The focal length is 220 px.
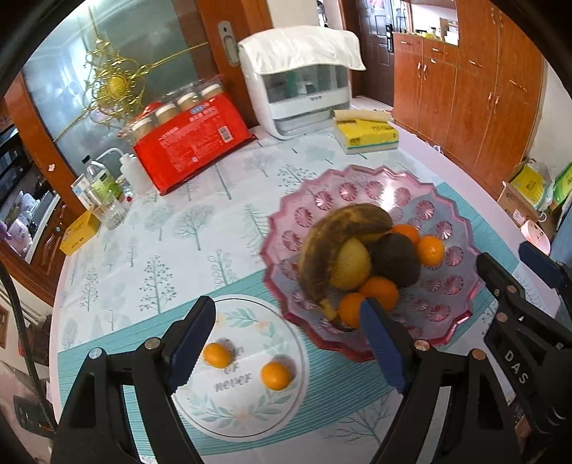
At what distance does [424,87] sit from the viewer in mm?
1241

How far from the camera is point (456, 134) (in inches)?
48.01

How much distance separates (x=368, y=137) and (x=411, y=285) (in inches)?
13.05

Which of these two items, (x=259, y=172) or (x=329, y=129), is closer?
(x=259, y=172)

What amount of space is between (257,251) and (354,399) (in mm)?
251

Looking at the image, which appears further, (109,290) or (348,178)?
(109,290)

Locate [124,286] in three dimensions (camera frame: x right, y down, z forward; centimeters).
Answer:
(-31.8, 8.9, 34.6)

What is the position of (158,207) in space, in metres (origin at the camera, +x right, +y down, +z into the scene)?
(-0.312, -0.086, 0.474)

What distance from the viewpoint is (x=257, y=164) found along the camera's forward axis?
489 mm

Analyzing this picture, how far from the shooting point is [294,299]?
0.715 ft

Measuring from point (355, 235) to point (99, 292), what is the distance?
519 mm

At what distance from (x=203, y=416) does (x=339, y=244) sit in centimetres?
27.1

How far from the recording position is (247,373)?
0.764 ft

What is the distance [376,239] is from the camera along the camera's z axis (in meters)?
0.24

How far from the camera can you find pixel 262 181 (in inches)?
17.48

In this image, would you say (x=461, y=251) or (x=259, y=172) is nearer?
(x=461, y=251)

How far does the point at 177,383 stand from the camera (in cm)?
6.2
